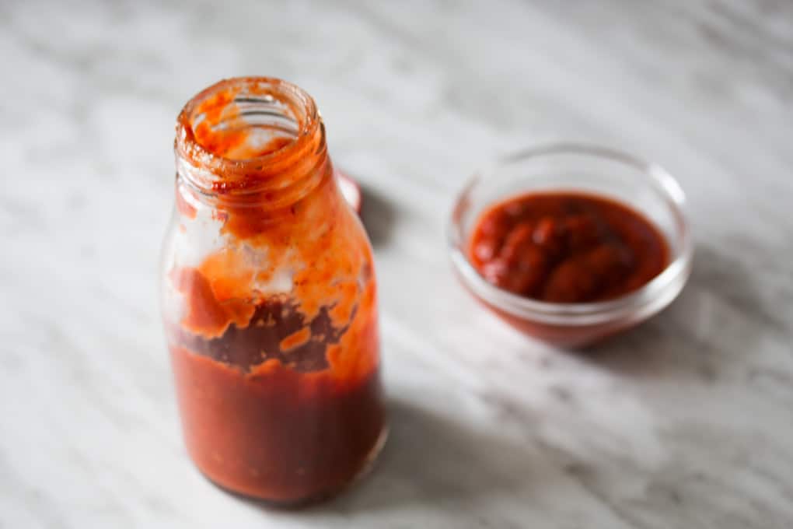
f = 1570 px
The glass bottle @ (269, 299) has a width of six centimetres.
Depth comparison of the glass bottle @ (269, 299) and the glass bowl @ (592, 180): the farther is the glass bowl.
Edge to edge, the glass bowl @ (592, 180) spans nine centimetres.
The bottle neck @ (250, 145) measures four centimetres across.
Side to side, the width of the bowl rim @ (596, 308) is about eight centimetres.
